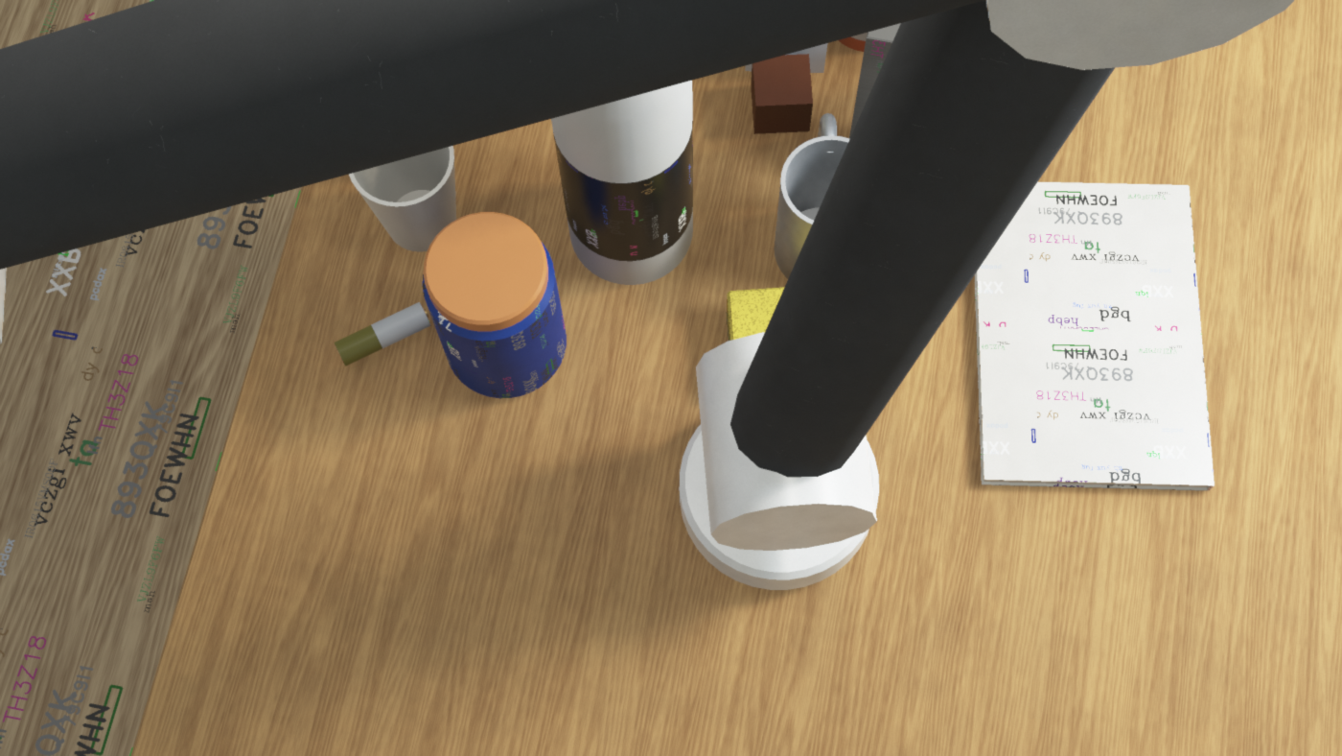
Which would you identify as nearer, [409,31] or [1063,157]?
[409,31]

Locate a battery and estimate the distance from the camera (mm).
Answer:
(382, 334), 1175 mm

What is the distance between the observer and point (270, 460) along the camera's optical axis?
1162mm

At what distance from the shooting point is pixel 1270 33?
1.269m

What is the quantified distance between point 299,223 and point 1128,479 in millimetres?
603

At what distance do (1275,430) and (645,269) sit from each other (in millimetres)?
441

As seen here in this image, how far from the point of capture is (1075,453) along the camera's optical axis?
1.142 m

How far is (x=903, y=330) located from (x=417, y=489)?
47.1 centimetres

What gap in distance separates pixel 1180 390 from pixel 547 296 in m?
0.433

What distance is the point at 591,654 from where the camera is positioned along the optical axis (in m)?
1.111

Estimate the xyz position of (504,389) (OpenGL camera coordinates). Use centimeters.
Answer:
(-11.2, -0.8, -115.4)

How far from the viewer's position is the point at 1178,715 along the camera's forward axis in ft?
3.583

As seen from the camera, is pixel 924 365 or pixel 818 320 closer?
pixel 818 320

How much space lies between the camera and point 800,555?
1097mm

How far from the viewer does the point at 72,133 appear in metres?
0.581

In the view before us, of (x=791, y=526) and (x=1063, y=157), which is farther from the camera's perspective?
(x=1063, y=157)

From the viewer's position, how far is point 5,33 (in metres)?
2.022

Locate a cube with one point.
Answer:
[781,94]

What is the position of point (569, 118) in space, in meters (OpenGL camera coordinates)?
(-0.059, 0.152, -1.004)
